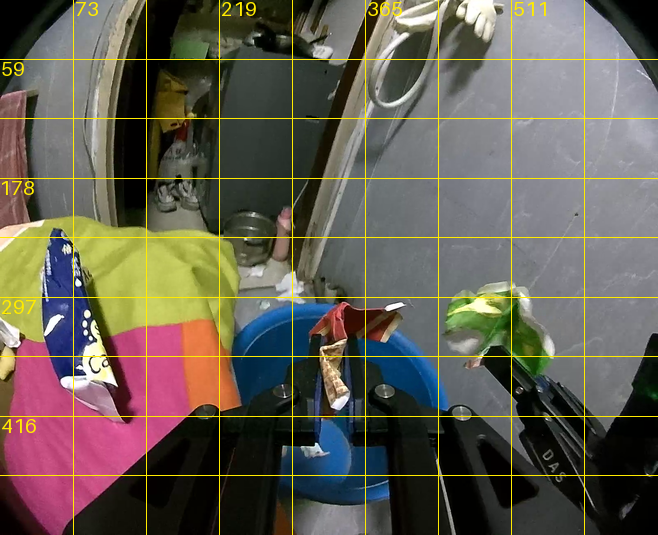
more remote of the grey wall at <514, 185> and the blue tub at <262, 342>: the grey wall
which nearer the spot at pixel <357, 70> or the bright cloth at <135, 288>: the bright cloth at <135, 288>
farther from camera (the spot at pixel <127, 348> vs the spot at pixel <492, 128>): the spot at pixel <492, 128>
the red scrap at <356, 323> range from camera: 5 inches
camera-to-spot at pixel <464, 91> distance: 18 inches
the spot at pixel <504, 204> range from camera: 17 inches
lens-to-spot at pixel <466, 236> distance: 21 inches
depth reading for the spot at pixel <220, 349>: 6 inches
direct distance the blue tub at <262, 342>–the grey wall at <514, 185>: 22 inches
